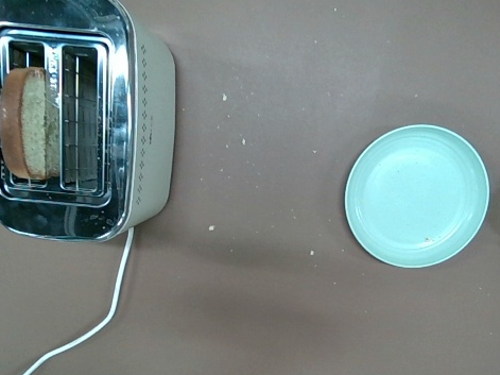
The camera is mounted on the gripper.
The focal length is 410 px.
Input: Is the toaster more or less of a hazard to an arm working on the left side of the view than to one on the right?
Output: more
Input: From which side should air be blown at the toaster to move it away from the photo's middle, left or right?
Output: right
